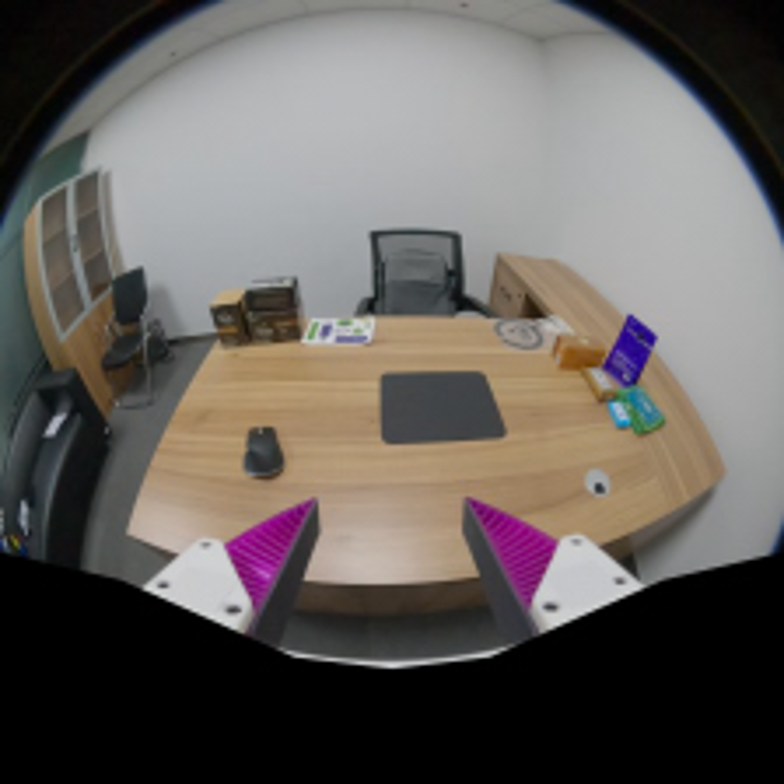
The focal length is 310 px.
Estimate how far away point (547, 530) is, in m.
0.44
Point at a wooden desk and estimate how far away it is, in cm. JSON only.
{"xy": [351, 474], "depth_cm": 53.1}
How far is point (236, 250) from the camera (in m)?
1.71
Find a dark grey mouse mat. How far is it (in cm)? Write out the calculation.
Pixel: (439, 407)
Edge pixels: (383, 407), (495, 407)
Size in pixels = 495 - 383 = 112 px
Physical size ~ 24.6 cm
Distance from the camera = focal length * physical size / size in pixels = 310 * 24.6 / 112 = 68.1 cm
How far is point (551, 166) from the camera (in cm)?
136.2
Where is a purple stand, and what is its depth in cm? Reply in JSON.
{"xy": [631, 348], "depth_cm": 67.2}
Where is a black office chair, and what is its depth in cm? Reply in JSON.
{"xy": [418, 267], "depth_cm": 121.3}
